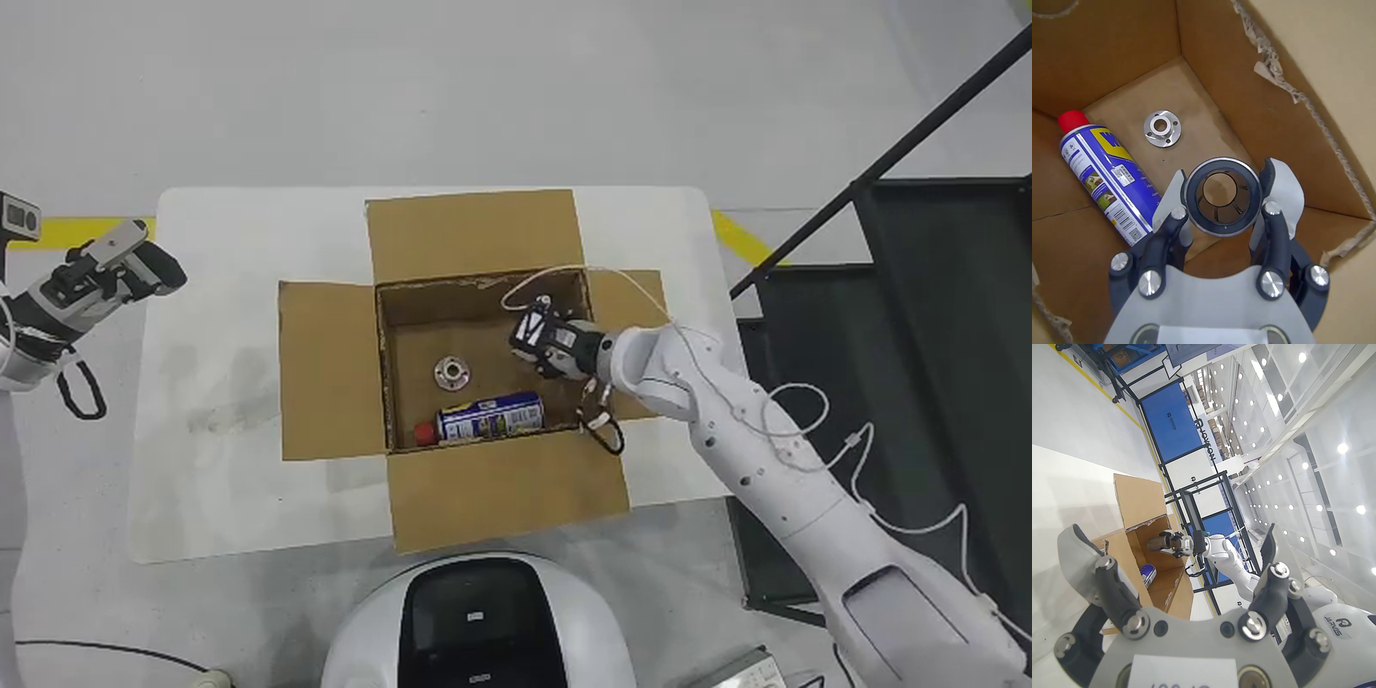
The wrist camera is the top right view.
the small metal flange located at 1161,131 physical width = 57 mm
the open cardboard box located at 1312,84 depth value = 107 mm
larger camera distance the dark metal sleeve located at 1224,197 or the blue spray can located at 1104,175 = the dark metal sleeve
